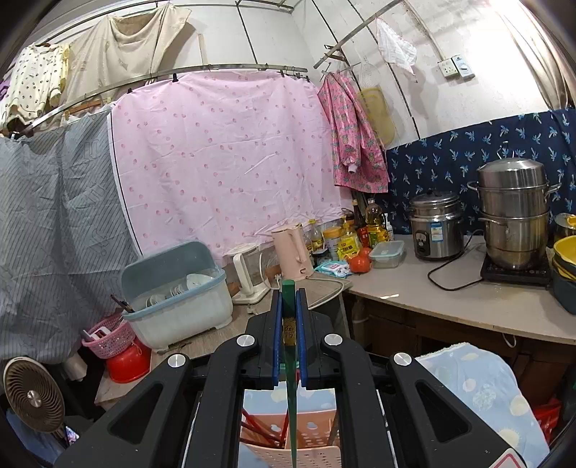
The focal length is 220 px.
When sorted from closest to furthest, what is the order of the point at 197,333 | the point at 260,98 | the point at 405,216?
1. the point at 197,333
2. the point at 260,98
3. the point at 405,216

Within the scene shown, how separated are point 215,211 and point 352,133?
2.669 ft

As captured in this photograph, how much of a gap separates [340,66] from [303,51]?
411 millimetres

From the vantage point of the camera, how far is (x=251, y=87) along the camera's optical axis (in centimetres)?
100.0

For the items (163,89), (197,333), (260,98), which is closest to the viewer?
(197,333)

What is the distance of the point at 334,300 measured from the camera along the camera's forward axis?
3.016 feet

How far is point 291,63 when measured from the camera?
47.99 inches

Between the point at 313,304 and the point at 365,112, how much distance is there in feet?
3.547

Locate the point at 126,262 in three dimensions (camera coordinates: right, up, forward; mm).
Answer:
(-702, -89, 768)

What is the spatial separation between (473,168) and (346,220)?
0.754 m

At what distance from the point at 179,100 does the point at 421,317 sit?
1.376 meters

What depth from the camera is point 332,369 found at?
0.067m

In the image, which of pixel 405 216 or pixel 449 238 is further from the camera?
pixel 405 216

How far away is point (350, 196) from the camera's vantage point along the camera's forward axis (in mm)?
1294

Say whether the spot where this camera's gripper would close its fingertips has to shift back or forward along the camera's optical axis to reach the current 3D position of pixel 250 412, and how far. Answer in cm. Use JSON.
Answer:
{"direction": "forward", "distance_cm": 27.2}

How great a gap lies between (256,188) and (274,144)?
267mm

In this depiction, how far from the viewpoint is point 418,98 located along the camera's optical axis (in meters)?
0.883

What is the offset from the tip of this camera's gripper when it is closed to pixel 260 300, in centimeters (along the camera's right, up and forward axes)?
(-12.5, -20.4, 77.6)

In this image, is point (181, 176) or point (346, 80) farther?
point (346, 80)

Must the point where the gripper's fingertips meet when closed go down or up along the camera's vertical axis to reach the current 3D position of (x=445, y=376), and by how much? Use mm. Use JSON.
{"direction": "down", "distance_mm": 242}

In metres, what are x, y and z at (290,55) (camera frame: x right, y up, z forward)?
(0.003, 1.377, 1.217)

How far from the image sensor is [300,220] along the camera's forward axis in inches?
47.27

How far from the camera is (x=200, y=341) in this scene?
67.3cm

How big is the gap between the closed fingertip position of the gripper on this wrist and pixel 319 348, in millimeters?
54

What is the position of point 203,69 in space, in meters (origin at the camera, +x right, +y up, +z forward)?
(-0.468, 0.932, 0.869)

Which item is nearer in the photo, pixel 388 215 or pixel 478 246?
pixel 478 246

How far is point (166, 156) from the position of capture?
81.4cm
